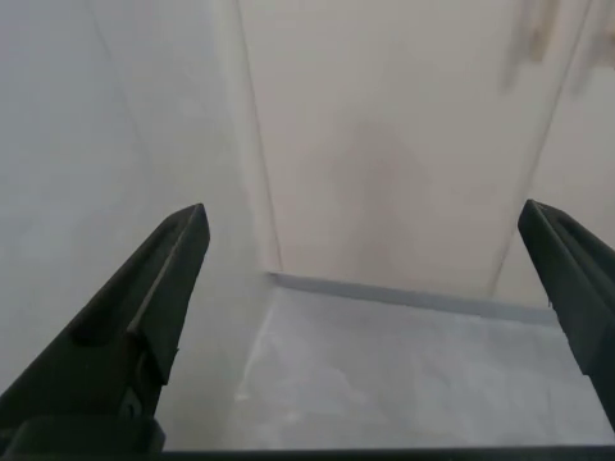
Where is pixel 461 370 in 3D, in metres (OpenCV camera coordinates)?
(0.299, 0.272, 0.781)

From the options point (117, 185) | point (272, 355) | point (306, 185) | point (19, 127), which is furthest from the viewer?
point (272, 355)

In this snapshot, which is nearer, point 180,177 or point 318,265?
point 180,177

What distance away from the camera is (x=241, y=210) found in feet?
2.33

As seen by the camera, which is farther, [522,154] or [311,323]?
[311,323]

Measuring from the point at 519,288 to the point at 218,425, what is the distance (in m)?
0.58

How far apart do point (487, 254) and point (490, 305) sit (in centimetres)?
19.5

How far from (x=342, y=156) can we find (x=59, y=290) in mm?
397

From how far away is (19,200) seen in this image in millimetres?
355

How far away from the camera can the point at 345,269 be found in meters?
0.78

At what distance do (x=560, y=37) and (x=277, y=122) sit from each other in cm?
37.2

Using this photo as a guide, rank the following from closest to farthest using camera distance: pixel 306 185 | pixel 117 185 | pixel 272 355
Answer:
1. pixel 117 185
2. pixel 306 185
3. pixel 272 355

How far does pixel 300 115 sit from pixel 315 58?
0.284ft

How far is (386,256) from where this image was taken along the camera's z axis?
28.96 inches

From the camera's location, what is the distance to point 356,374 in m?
0.80

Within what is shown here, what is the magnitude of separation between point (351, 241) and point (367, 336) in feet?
0.78

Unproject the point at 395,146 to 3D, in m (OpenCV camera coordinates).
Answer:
(0.125, -0.120, 0.589)

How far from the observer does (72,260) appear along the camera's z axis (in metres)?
0.41

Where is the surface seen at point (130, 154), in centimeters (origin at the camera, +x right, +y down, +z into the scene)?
(-19.1, -8.2, 46.2)

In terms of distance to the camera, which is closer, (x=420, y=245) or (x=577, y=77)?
(x=577, y=77)

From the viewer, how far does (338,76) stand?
1.783 ft

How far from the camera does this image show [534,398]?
2.392 feet

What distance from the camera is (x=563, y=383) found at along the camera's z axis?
740 millimetres
